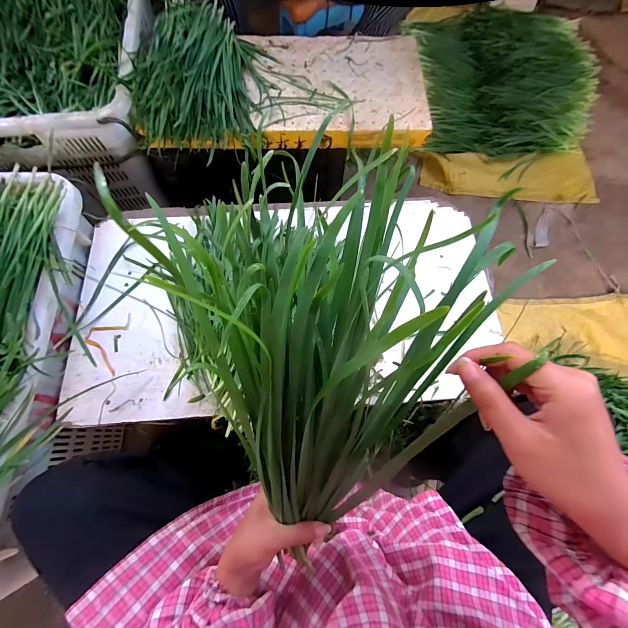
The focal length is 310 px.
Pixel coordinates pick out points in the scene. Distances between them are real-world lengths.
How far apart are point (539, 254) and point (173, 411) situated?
0.988 metres

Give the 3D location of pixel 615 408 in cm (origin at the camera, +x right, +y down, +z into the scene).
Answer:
(64.7, 20.4, 65.4)

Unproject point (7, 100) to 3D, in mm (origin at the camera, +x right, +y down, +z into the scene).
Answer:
(-617, -430, 646)

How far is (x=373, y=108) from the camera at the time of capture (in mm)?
687

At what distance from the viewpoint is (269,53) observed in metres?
0.752

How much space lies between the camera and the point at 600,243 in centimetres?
85.6

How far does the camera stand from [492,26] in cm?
101.3

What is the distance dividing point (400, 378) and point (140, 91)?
2.480ft

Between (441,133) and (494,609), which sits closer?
(494,609)

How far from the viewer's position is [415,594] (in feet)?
1.020

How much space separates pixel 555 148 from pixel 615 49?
0.544 m

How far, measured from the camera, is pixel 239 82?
0.685 m

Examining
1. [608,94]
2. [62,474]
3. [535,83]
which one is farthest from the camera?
[608,94]

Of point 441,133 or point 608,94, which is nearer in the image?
point 441,133

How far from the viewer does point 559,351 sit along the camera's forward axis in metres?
0.763

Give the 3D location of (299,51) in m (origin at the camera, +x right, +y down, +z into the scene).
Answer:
(-0.034, -0.623, 0.755)

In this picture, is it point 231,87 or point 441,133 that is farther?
point 441,133

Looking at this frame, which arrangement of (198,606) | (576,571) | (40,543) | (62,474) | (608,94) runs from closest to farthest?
(576,571)
(198,606)
(40,543)
(62,474)
(608,94)

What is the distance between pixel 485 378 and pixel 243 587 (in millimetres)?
288

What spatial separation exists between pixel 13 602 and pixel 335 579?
2.275 feet

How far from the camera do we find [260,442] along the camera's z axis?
9.24 inches

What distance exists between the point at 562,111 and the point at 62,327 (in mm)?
1391

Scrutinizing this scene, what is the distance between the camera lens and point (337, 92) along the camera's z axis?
0.708 metres
